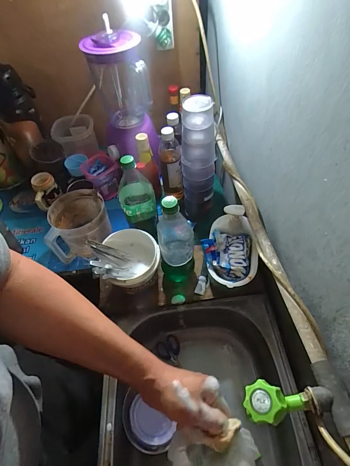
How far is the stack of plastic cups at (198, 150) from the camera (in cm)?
67.9
